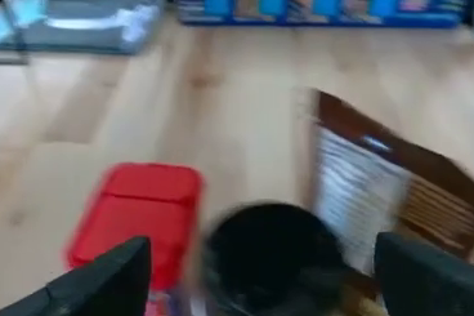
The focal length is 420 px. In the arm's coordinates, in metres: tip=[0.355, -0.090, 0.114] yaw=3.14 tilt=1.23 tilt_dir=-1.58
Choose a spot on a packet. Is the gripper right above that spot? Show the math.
Packet: at (388, 186)
Spot straight below the gripper: (256, 275)
Offset right in the image: about 0.055 m
Offset up in the image: about 0.051 m
Image right, in the arm's axes = (cos(yaw), sin(yaw)) = (cos(3.14), sin(3.14)) = (-1.000, 0.002)
Image up, in the arm's axes = (-sin(yaw), cos(yaw)) = (-0.002, -1.000)
Move = offset right * image right + offset up * image up = 0.055 * (-1.000, 0.002) + 0.051 * (-0.002, -1.000) = (-0.055, -0.051) m
Target = tip + move = (0.355, -0.090) + (-0.055, -0.051) = (0.300, -0.141) m
Length of the move = sqrt((-0.055)^2 + (-0.051)^2) = 0.075 m
Lined up (within 0.02 m)? 0.075 >= 0.02, so no
